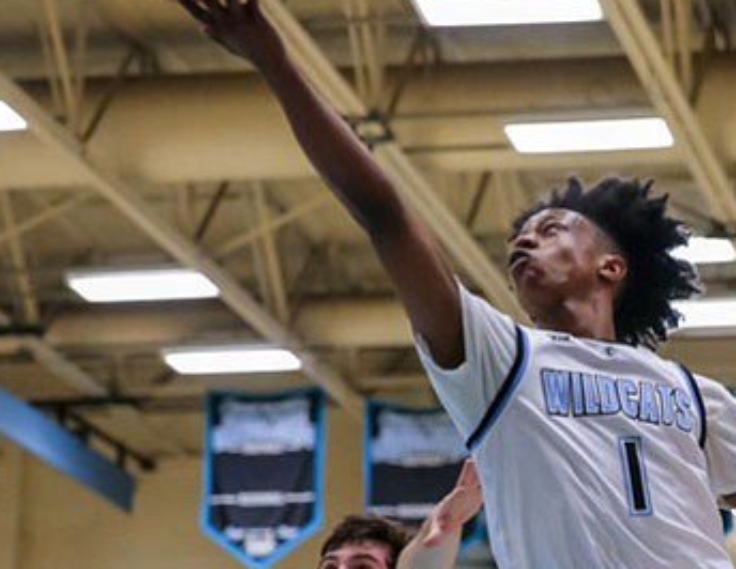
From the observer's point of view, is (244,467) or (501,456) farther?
(244,467)

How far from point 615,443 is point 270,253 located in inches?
568

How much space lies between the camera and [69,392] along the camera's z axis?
24894mm

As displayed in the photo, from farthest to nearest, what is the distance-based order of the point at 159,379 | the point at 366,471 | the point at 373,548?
the point at 159,379
the point at 366,471
the point at 373,548

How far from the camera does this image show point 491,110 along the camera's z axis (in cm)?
1623

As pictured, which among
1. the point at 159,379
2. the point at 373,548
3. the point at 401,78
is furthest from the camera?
the point at 159,379

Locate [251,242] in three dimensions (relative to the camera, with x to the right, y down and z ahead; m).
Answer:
(-0.95, -0.34, 21.04)

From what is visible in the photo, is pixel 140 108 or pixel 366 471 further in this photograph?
pixel 366 471

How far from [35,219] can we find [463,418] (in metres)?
13.6

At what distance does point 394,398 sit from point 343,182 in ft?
63.0

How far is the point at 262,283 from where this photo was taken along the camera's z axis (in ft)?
64.6

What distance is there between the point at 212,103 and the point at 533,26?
218 cm

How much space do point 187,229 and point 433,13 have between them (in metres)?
4.20

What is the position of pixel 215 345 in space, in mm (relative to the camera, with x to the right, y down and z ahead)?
(-1248, 498, 21174)

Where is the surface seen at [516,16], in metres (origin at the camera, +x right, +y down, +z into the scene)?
(0.84, -1.52, 14.71)

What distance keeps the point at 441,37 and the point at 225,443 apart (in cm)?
472

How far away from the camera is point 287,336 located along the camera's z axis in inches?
799

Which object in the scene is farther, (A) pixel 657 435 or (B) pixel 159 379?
(B) pixel 159 379

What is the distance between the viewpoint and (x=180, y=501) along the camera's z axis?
24.8 meters

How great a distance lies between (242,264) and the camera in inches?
854

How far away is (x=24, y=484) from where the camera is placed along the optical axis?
25009mm

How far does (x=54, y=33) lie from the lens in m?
15.5

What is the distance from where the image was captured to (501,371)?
16.0ft
